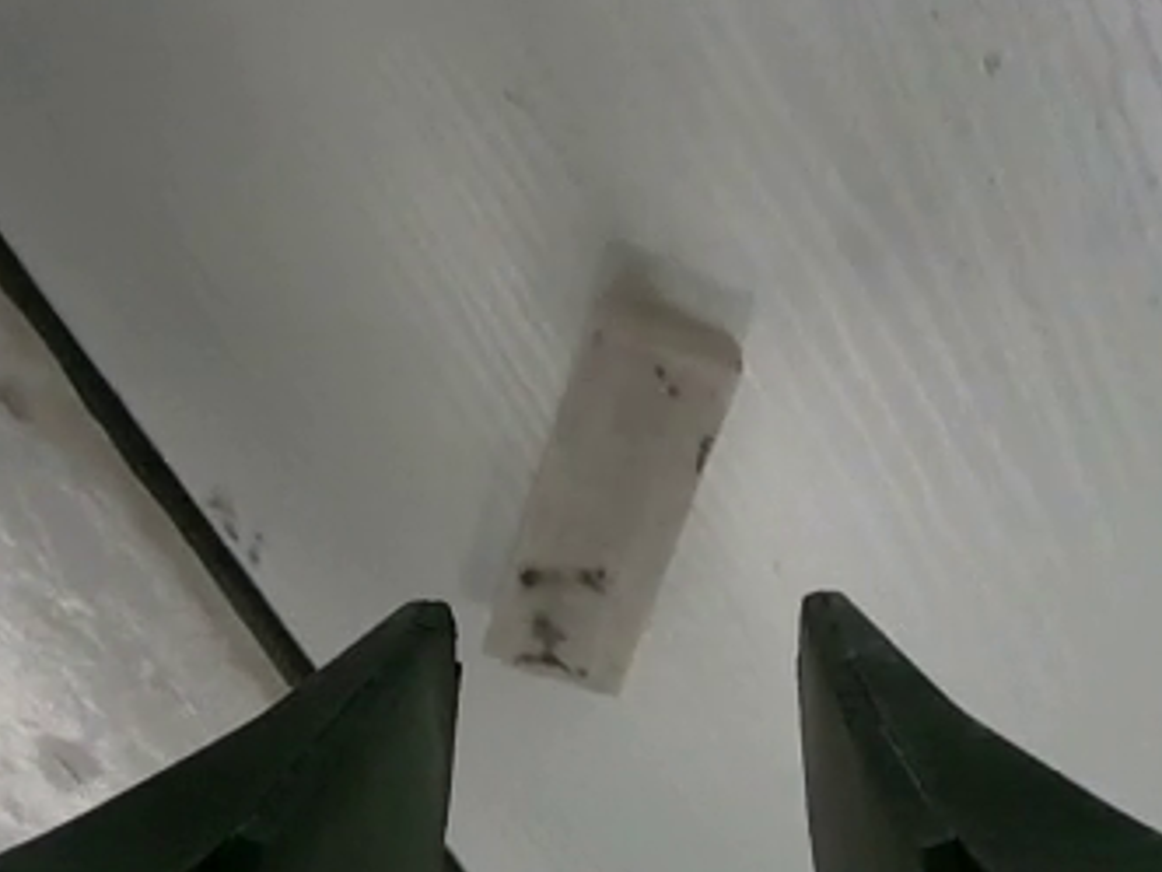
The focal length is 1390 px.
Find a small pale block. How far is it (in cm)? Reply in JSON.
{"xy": [656, 372], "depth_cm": 17.4}
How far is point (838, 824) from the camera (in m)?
0.10
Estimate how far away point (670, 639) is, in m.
0.20
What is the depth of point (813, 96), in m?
0.17
